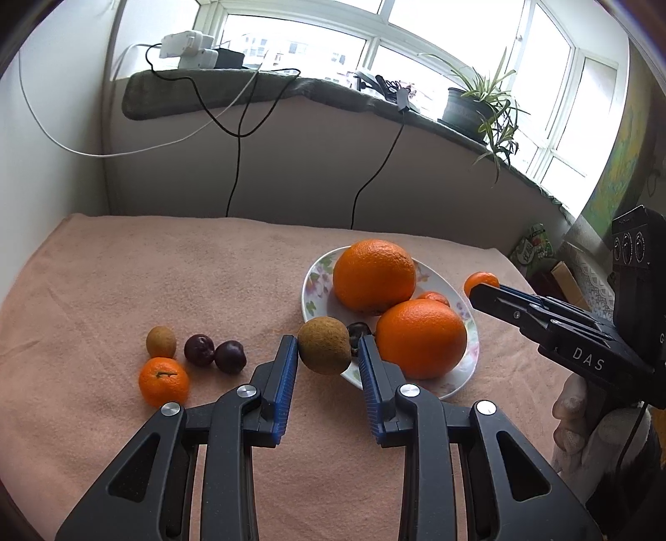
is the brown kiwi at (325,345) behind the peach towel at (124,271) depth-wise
Nope

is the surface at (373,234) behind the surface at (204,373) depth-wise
Yep

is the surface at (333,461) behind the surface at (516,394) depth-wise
Nope

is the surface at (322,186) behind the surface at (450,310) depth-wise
Yep

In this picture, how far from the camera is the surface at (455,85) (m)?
From where the picture was taken, the surface at (455,85) is about 0.980 m away.

